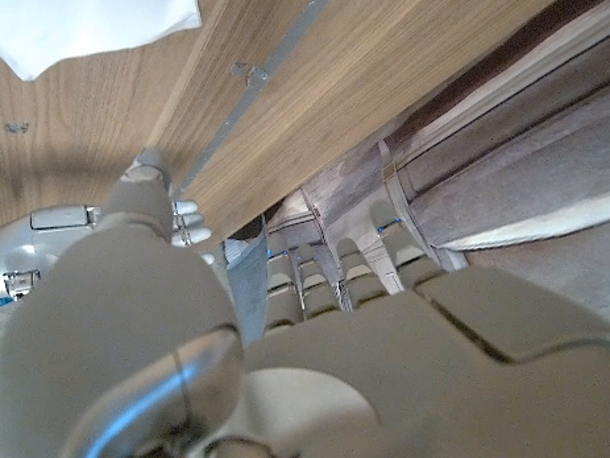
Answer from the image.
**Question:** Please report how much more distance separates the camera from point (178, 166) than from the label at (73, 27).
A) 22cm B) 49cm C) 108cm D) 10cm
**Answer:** A

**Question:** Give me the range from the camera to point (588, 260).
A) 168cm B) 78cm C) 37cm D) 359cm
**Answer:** C

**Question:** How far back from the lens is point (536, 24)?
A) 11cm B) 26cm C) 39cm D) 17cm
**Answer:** C

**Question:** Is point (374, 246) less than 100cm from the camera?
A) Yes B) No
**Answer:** A

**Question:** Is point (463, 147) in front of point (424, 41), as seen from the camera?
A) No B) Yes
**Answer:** A

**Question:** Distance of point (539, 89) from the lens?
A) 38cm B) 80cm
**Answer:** A

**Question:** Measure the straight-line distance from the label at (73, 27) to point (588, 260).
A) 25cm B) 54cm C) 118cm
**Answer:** B

